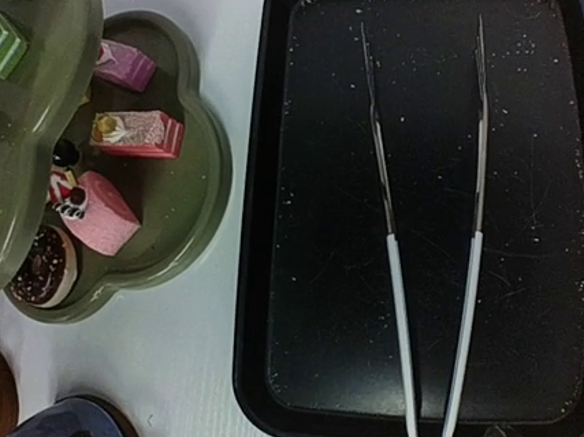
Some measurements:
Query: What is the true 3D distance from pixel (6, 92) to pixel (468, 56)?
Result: roughly 309 mm
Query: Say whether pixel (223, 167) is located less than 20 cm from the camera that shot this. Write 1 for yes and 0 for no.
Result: 0
